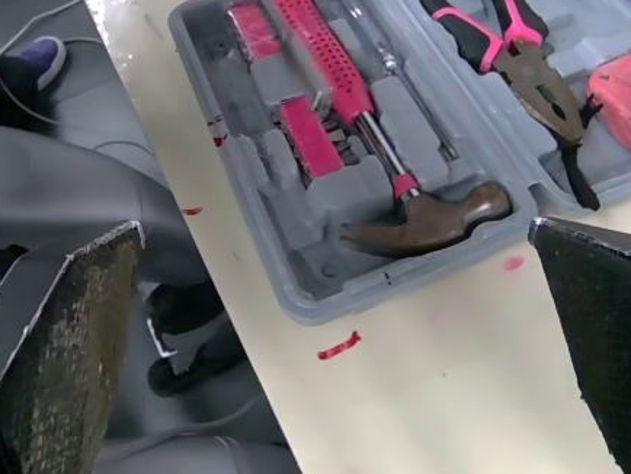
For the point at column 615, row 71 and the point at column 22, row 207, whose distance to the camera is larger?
The point at column 22, row 207.
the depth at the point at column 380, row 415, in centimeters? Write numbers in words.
Twenty-three centimetres.
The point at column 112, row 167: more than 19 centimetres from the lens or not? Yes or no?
Yes.
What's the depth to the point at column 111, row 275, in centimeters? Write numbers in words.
Nine centimetres.
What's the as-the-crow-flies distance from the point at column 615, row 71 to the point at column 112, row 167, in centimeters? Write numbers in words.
Thirty-seven centimetres.
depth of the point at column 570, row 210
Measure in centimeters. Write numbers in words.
Twenty-five centimetres.
